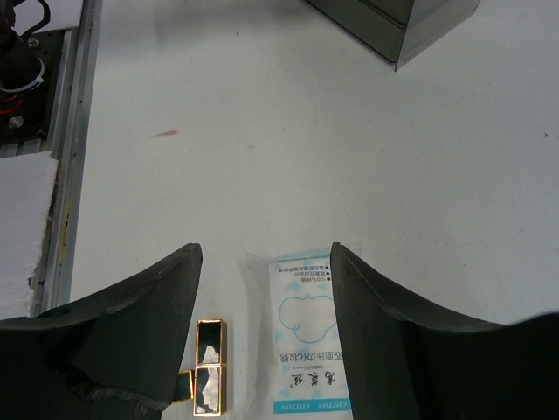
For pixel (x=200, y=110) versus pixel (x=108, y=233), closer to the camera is pixel (x=108, y=233).
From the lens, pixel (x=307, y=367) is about 262mm away.
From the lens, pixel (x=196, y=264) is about 150mm away.
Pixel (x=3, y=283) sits 351mm from the camera.
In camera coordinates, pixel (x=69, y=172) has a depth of 412mm.
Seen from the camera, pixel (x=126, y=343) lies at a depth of 79mm.
